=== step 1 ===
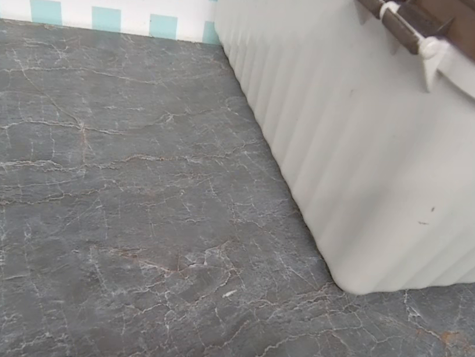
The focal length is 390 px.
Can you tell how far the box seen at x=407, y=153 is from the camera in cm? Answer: 16.8 cm
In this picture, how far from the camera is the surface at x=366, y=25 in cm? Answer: 18.9 cm
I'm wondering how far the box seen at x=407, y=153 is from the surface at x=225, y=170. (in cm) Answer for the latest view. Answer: 14.3 cm
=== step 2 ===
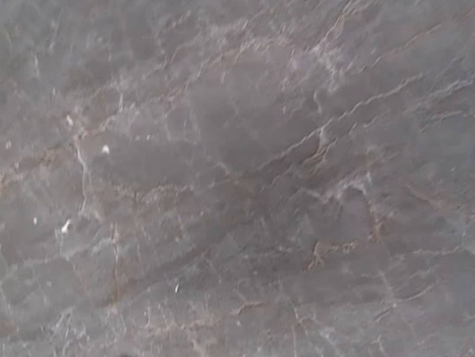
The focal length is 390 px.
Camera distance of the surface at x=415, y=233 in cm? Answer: 20.3 cm
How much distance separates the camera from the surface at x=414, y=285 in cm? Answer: 19.7 cm
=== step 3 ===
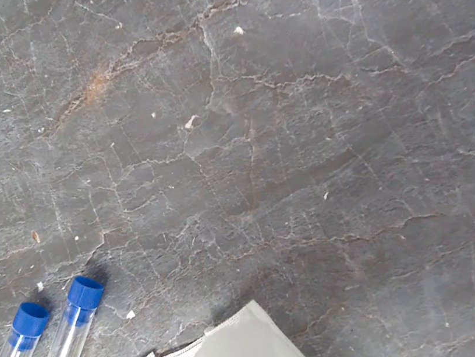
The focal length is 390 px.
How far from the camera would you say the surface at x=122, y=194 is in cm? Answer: 19.8 cm
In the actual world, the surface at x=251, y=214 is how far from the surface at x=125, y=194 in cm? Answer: 6.6 cm
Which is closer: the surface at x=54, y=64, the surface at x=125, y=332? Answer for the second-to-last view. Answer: the surface at x=125, y=332
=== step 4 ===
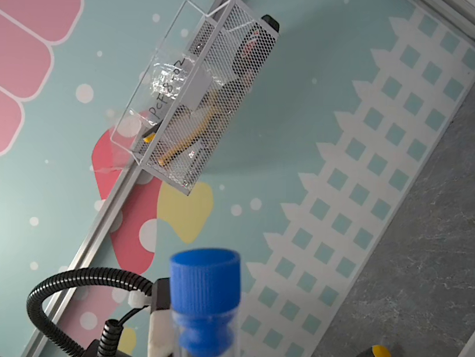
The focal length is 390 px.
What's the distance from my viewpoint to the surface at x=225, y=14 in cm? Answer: 54.5 cm
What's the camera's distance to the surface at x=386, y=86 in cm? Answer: 75.9 cm
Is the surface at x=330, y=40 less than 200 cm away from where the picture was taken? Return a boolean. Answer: true
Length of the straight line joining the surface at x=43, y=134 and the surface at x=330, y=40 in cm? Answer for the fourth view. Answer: 53.1 cm
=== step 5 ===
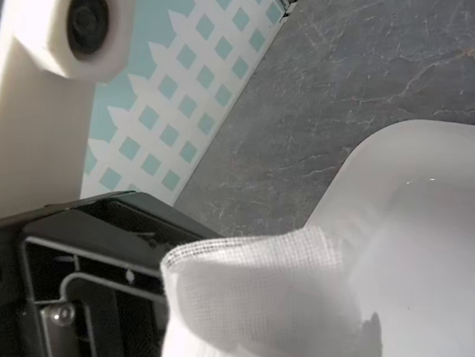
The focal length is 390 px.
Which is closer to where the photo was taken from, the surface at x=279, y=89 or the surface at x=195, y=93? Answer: the surface at x=279, y=89
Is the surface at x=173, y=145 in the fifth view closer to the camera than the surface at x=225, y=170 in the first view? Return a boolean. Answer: false
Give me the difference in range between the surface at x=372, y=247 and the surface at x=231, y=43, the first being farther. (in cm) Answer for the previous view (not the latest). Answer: 15.0 cm
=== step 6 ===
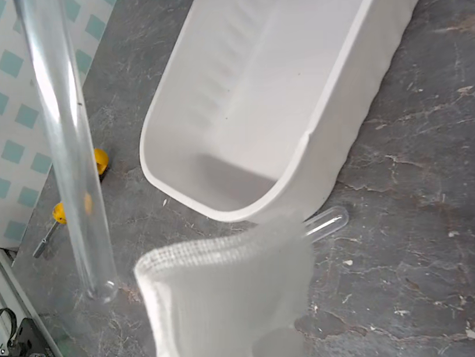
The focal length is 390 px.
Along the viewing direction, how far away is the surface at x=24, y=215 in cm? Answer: 66.2 cm
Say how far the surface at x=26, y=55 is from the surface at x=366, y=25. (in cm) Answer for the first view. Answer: 28.0 cm
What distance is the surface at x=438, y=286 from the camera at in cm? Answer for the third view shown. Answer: 17.5 cm
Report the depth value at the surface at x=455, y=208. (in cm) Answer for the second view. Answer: 20.5 cm
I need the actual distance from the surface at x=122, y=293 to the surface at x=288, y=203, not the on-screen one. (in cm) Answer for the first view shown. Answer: 13.1 cm
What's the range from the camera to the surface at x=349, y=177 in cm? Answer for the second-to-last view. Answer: 36.4 cm
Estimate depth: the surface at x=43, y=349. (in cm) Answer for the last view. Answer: 43.5 cm
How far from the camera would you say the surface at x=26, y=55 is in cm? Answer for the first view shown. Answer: 33.1 cm
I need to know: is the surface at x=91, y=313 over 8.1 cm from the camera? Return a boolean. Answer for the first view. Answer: true
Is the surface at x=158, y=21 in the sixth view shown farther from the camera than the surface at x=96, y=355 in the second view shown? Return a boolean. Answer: true
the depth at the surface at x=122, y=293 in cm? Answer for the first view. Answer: 19.9 cm
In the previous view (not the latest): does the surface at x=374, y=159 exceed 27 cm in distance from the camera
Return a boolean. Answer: true
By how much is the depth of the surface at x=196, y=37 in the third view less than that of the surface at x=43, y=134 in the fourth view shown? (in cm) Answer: 45.9 cm
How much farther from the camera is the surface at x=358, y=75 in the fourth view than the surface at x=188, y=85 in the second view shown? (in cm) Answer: 51.8 cm
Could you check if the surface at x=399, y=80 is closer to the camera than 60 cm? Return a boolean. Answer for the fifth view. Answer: true
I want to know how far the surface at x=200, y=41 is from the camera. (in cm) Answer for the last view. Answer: 34.3 cm
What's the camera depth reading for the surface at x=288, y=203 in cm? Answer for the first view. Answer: 27.7 cm
